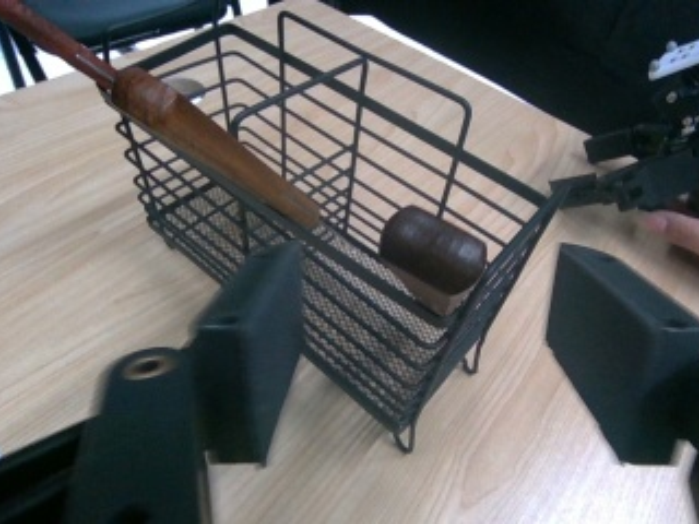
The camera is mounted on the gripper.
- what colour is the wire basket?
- The wire basket is black.
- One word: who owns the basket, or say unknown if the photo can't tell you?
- Unknown
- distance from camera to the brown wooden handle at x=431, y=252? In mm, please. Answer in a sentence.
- Measured from the camera, the brown wooden handle at x=431, y=252 is 186 mm away.
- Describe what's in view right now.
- A wire basket with a divider sits on a light wood-grain table, with a long brown wooden utensil resting across its rim and a dark brown rounded object inside. Black gripper jaws are in the foreground, and another black mechanism with part of a hand is at the right edge. There's a dark chair in the upper left background.
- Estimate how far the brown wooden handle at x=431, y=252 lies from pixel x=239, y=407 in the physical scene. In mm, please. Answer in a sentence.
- Measured point to point, pixel x=239, y=407 and the brown wooden handle at x=431, y=252 are 124 mm apart.
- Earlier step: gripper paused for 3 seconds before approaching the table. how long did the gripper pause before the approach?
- 3 seconds
